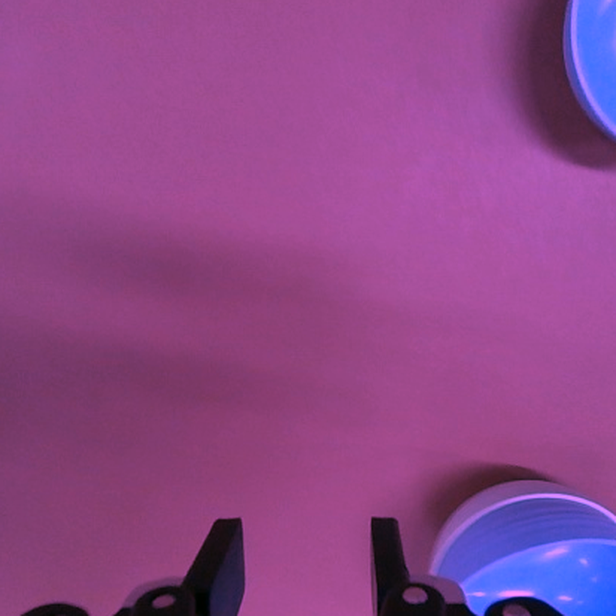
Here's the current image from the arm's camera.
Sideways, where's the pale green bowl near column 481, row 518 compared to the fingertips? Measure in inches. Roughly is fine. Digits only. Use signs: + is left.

-4

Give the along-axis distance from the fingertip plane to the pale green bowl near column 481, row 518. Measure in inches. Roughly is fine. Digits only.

7

